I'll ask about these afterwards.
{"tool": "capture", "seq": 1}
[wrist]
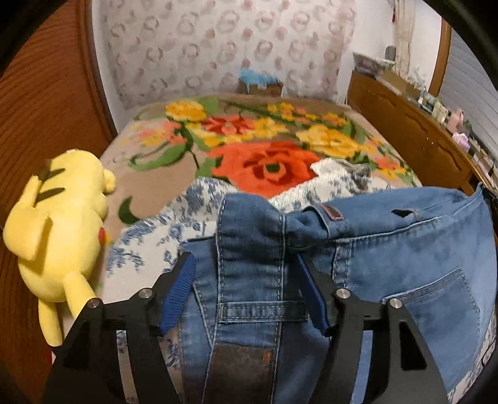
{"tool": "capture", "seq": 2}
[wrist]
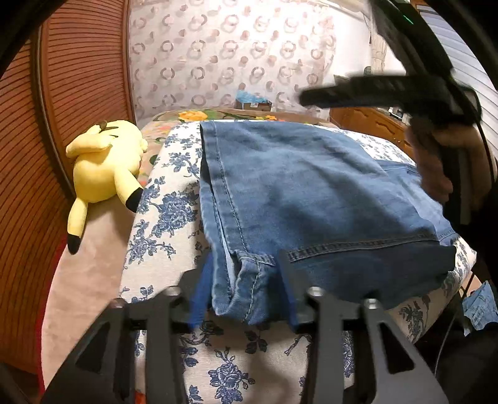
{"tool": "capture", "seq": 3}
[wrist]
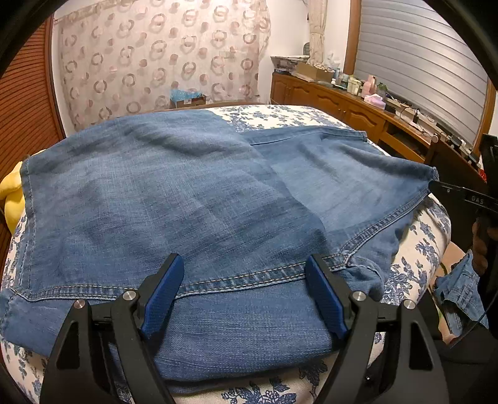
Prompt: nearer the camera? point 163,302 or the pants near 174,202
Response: Point 163,302.

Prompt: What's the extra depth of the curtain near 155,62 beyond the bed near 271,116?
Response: 931 millimetres.

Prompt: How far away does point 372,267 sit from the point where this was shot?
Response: 103 millimetres.

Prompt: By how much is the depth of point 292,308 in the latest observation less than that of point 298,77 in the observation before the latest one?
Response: 1566 millimetres.

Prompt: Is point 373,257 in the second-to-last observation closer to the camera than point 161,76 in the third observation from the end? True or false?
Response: True.

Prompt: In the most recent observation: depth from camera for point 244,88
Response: 1800 millimetres.

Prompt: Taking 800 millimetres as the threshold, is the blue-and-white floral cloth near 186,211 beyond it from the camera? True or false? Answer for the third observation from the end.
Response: False.

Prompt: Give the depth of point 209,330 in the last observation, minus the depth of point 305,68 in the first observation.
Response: -1251 millimetres.

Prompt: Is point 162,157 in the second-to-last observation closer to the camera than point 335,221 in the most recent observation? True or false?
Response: False.

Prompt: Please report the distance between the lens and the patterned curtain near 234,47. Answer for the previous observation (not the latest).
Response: 1383 millimetres.

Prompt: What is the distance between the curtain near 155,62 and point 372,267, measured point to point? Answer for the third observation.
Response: 2081 millimetres.

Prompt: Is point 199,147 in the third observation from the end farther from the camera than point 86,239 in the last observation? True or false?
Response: True.

